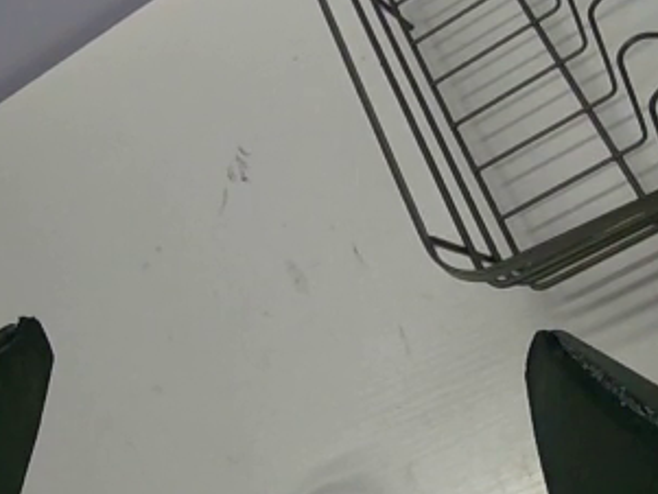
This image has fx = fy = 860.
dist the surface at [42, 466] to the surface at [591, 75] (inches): 15.3
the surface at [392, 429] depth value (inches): 16.9
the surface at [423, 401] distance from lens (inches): 16.8
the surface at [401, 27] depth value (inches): 19.8
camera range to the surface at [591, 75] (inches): 17.5
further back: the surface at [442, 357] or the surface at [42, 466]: surface at [42, 466]
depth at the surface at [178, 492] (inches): 18.5
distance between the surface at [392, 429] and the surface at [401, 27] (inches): 9.2
